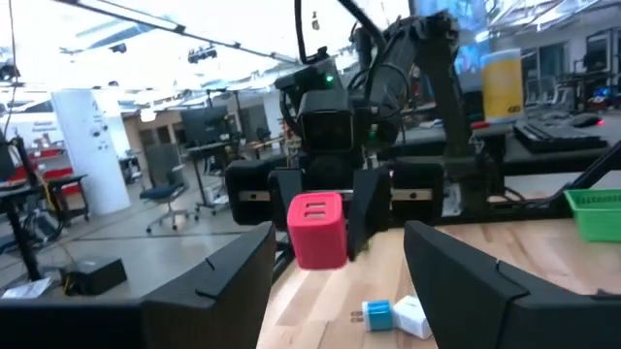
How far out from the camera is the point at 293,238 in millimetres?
180

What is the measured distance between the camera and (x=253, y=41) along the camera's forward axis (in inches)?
169.32

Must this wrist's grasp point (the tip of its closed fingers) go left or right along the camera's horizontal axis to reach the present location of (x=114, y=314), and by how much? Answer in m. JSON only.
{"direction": "left", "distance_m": 0.032}

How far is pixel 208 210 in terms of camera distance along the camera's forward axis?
4.556 meters

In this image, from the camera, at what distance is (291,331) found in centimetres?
42.2

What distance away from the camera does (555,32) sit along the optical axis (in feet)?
12.663

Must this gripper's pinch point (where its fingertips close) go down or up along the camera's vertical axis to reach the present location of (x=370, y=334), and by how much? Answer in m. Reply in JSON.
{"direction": "down", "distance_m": 0.177}

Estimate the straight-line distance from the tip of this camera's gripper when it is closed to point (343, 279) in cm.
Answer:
44.7

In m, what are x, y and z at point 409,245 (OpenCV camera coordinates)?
(0.031, 0.022, 0.101)

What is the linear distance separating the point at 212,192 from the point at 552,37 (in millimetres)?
4850

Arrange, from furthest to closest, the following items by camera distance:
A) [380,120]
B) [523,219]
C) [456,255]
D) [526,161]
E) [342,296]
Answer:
[526,161]
[523,219]
[342,296]
[380,120]
[456,255]

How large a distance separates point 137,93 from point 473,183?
16.577 ft

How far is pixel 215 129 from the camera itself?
415.0 centimetres

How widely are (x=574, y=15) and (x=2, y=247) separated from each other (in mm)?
6511

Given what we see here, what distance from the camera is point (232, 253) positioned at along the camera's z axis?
0.256 ft

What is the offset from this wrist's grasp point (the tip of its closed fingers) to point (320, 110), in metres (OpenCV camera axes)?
(-0.004, -0.073, 0.143)

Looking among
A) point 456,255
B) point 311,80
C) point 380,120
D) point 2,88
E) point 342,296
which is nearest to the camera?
point 456,255

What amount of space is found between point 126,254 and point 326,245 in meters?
3.863

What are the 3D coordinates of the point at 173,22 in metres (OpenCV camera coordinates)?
(-1.530, -1.689, 3.400)

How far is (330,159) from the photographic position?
27.0 cm

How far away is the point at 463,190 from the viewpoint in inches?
25.56

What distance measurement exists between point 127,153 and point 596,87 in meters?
6.511

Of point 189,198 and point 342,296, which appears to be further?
point 189,198

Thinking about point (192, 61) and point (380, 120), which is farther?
point (192, 61)

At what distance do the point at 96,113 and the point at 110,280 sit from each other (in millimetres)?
2965

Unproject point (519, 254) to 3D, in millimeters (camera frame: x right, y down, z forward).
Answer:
(331, 124, 499)

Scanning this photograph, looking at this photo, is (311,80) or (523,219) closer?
(311,80)
